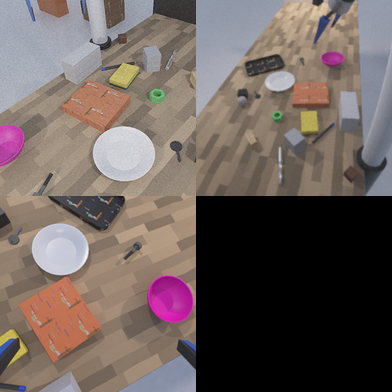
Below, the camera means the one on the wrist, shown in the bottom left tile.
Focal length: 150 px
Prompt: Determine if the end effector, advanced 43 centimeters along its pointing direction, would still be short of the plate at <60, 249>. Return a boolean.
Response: false

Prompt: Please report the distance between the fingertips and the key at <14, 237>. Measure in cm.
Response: The key at <14, 237> is 40.9 centimeters away.

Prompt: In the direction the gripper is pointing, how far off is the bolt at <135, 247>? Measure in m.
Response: Looks like 0.353 meters.

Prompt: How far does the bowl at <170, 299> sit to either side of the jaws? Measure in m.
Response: Roughly 0.224 meters right for the bowl at <170, 299>.

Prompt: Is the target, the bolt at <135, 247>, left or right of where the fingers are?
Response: Right for the bolt at <135, 247>.

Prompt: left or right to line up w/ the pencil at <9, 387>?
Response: Looks like left.

